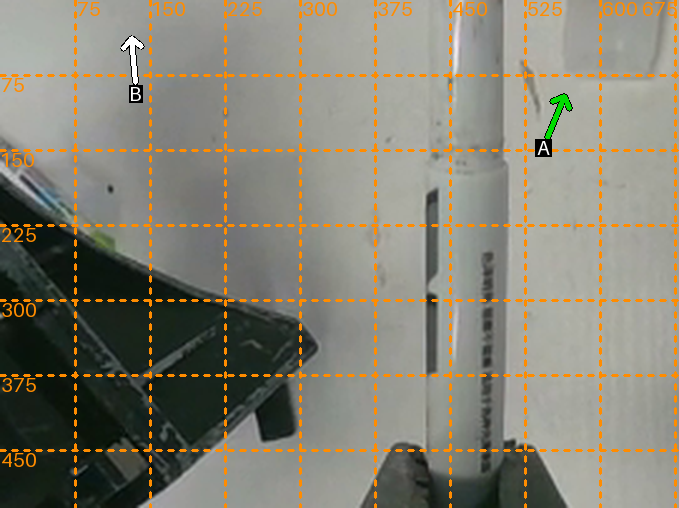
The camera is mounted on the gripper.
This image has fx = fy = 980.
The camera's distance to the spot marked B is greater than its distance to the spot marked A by fourteen centimetres.
